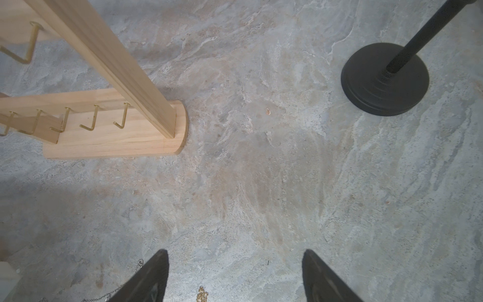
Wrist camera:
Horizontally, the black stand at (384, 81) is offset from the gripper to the right.
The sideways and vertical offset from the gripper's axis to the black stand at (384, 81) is 22.6 cm right and 7.3 cm up.
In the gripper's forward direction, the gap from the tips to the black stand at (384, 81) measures 21.8 cm.
